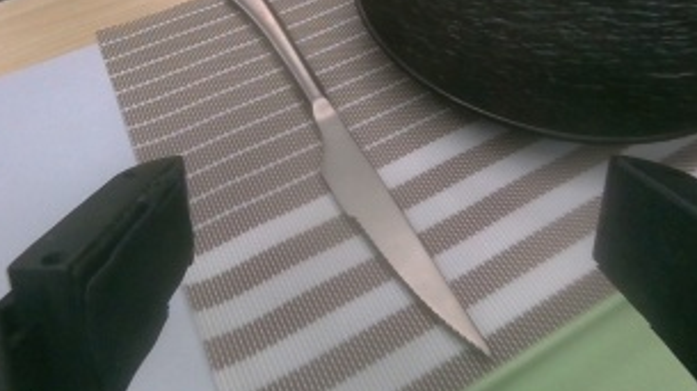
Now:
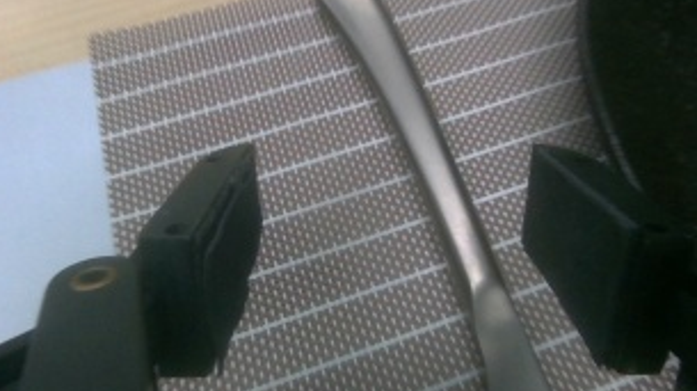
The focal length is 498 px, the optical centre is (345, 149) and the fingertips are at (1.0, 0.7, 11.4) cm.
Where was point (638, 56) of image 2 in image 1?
out of view
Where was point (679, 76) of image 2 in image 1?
out of view
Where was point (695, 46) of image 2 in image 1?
out of view
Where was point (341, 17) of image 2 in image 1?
[237, 0]
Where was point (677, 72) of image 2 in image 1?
out of view
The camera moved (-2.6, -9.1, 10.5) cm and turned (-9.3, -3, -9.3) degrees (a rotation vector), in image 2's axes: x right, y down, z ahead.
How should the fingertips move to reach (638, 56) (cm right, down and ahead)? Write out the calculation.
Match in image 1: out of view, so can't triangulate
Depth by eye ≈ 12.8 cm
Right of the camera = (x - centre x) * depth / focal length = (638 - 345) * 12.8 / 498 = 7.5 cm
Down from the camera = (y - centre y) * depth / focal length = (56 - 149) * 12.8 / 498 = -2.4 cm
From the fingertips = (right, down, depth) - fingertips = (7.5, -2.4, 12.8) - (1.0, 0.7, 11.4) = (6.5, -3.1, 1.4) cm
Is that point where the fingertips would close? no
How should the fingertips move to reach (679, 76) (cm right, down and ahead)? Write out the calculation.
Match in image 1: out of view, so can't triangulate
Depth by eye ≈ 13.0 cm
Right of the camera = (x - centre x) * depth / focal length = (679 - 345) * 13.0 / 498 = 8.7 cm
Down from the camera = (y - centre y) * depth / focal length = (76 - 149) * 13.0 / 498 = -1.9 cm
From the fingertips = (right, down, depth) - fingertips = (8.7, -1.9, 13.0) - (1.0, 0.7, 11.4) = (7.7, -2.6, 1.6) cm
Is that point where the fingertips would close? no
